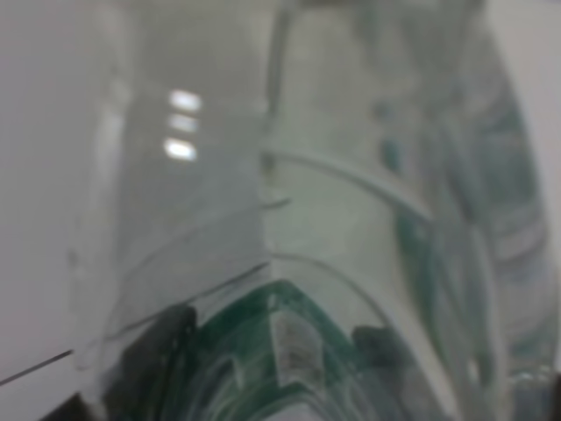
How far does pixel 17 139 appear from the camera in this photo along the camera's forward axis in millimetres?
238

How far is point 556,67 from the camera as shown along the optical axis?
22.3 centimetres

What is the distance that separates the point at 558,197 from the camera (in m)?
0.24

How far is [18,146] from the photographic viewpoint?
238mm

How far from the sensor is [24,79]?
0.24m

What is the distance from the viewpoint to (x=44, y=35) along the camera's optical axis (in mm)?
240

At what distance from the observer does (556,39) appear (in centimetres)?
22.2

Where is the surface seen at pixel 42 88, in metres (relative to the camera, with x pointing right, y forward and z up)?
(-0.106, 0.241, 0.053)

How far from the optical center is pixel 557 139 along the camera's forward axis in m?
0.23

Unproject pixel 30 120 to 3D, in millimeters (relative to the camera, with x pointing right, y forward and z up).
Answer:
(-111, 239, 38)

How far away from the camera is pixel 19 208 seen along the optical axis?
243mm

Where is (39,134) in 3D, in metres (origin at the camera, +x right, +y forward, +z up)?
(-0.108, 0.242, 0.032)
